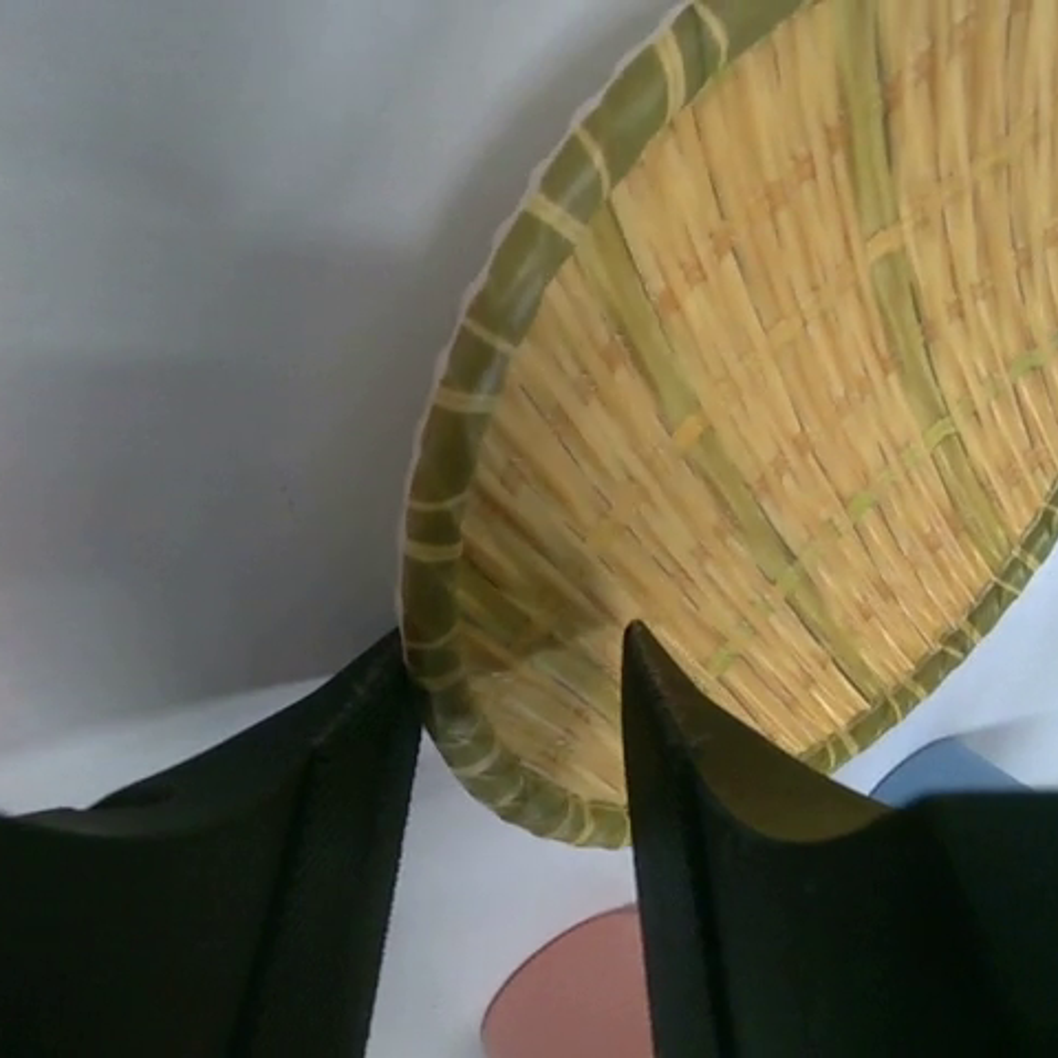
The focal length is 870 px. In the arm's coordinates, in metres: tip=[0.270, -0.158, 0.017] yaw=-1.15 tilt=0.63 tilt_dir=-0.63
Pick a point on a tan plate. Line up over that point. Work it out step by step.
Tan plate: pixel (805, 342)
Where the gripper would land: (517, 633)
Offset right in the picture ≈ 0.057 m
Offset up in the picture ≈ 0.042 m
Picture right, in the arm's axes = (cos(yaw), sin(yaw)) = (cos(-1.15), sin(-1.15)) = (0.408, -0.913)
Picture up, in the arm's axes = (-sin(yaw), cos(yaw)) = (0.913, 0.408)
Move = offset right × picture right + offset up × picture up = 0.057 × (0.408, -0.913) + 0.042 × (0.913, 0.408) = (0.062, -0.035) m
New position = tip + move = (0.270, -0.158) + (0.062, -0.035) = (0.332, -0.193) m
Length of the move = √(0.062² + (-0.035)²) = 0.071 m
Lined up before the move (within 0.02 m)? 0.071 ≥ 0.02, so no
